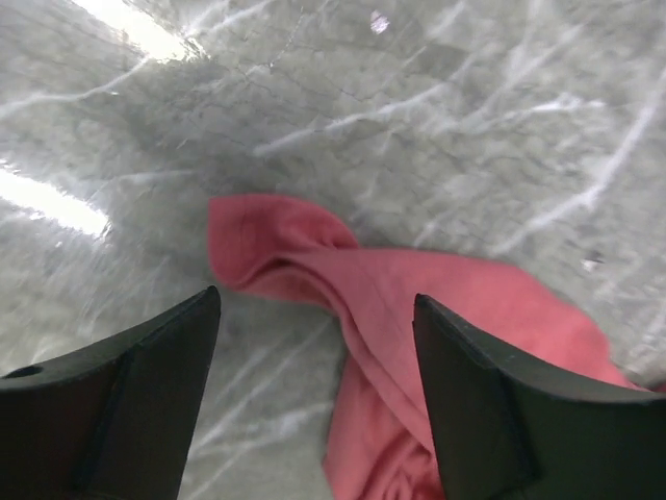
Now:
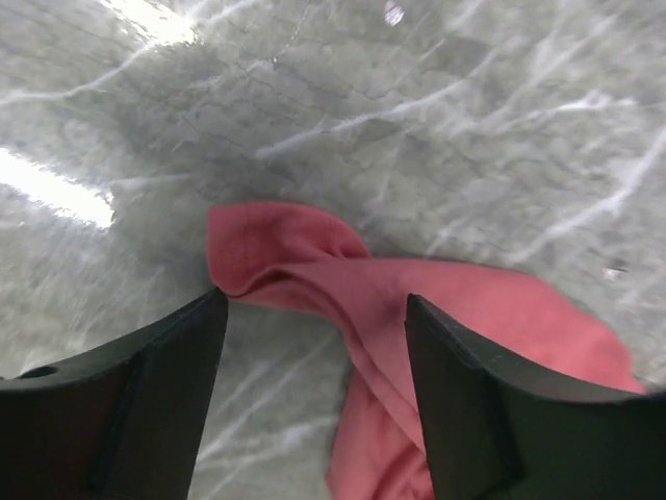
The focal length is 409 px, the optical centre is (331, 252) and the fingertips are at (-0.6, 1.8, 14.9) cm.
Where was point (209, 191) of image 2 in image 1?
[211, 185]
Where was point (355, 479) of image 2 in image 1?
[350, 465]
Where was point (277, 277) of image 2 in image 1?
[274, 265]
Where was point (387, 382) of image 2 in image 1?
[379, 366]
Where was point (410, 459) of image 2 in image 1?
[402, 445]
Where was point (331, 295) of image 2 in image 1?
[325, 282]
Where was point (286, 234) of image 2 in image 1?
[282, 226]
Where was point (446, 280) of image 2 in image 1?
[434, 270]
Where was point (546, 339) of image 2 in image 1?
[528, 325]
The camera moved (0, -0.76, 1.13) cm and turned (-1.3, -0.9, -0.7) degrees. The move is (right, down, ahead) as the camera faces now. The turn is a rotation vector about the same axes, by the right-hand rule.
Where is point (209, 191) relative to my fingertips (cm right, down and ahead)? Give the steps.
Match in image 1: (211, 185)
Lens distortion: small
Without the rotation = (211, 185) rotated by (1.3, 0.9, 0.7) degrees = (218, 174)
Parallax in y = 174 − 191 = -17 px
Pixels from centre = 174 − 252 = -78 px
Depth = (focal length × move down − pixels from centre × move ahead) / parallax = (409 × (-0.76) − (-78) × 1.13) / (-17) = (-310.84 − (-88.14)) / (-17) = -222.7 / (-17) = 13.1 cm
Right of the camera = (x − centre x) × depth / focal length = (209 − 331) × 13.1 / 409 = -3.9 cm
Down from the camera = (y − centre y) × depth / focal length = (191 − 252) × 13.1 / 409 = -2.0 cm
Offset = (right, down, depth) − fingertips = (-3.9, -2.0, 13.1) − (-0.6, 1.8, 14.9) = (-3.3, -3.8, -1.8) cm
Between the fingers? no
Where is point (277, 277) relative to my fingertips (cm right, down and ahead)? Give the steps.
Match in image 1: (274, 265)
Lens distortion: small
Without the rotation = (274, 265) rotated by (1.3, 0.9, 0.7) degrees = (280, 255)
Parallax in y = 255 − 277 = -22 px
Pixels from centre = 255 − 252 = 3 px
Depth = (focal length × move down − pixels from centre × move ahead) / parallax = (409 × (-0.76) − 3 × 1.13) / (-22) = (-310.84 − 3.39) / (-22) = -314.23 / (-22) = 14.3 cm
Right of the camera = (x − centre x) × depth / focal length = (277 − 331) × 14.3 / 409 = -1.9 cm
Down from the camera = (y − centre y) × depth / focal length = (277 − 252) × 14.3 / 409 = 0.9 cm
Offset = (right, down, depth) − fingertips = (-1.9, 0.9, 14.3) − (-0.6, 1.8, 14.9) = (-1.3, -0.9, -0.6) cm
Between the fingers? maybe
